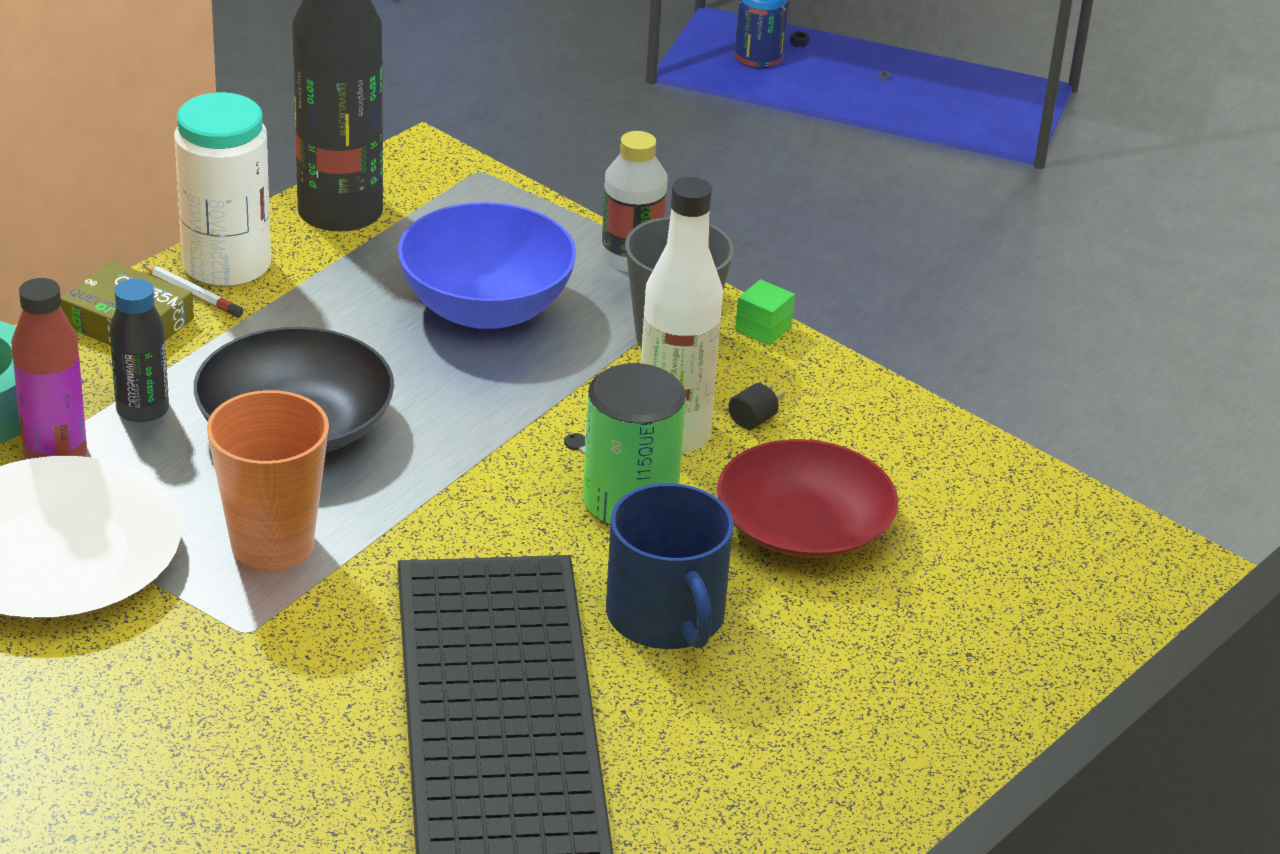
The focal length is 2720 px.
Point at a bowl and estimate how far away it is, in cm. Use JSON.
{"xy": [304, 371], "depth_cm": 221.1}
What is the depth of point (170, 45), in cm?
270.5
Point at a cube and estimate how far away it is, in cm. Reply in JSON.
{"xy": [764, 312], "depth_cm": 227.9}
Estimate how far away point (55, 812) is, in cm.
182.0
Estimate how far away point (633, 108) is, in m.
4.022
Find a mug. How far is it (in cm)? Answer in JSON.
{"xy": [664, 585], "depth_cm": 194.6}
